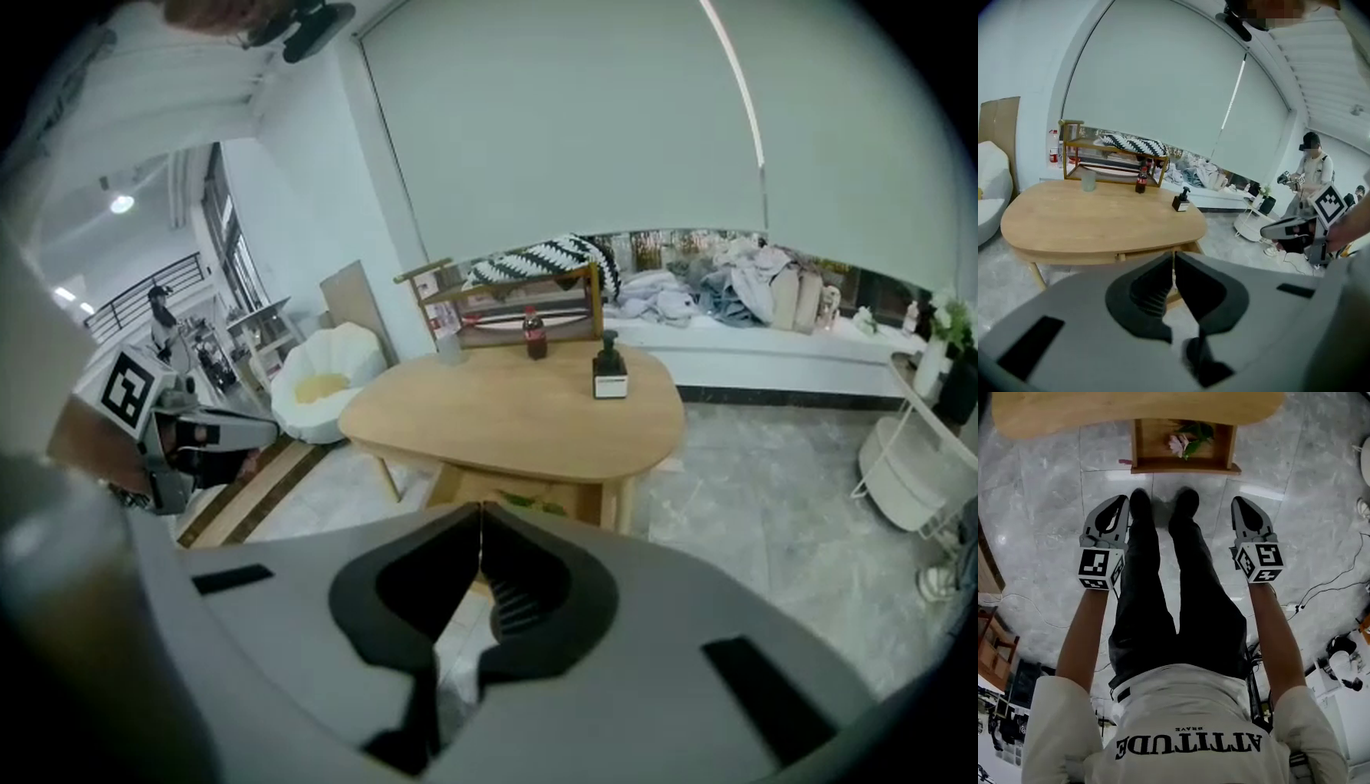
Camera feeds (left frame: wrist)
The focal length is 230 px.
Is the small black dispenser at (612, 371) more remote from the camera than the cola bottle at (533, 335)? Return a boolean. false
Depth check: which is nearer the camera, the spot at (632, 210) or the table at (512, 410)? The nearer one is the table at (512, 410).
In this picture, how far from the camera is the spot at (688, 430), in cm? That's 83.2 cm.
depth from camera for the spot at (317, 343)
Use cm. Roughly 153.3 cm from the viewpoint.
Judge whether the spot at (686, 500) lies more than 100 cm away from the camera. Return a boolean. false
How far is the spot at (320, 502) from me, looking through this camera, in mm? It's about 1005 mm away.
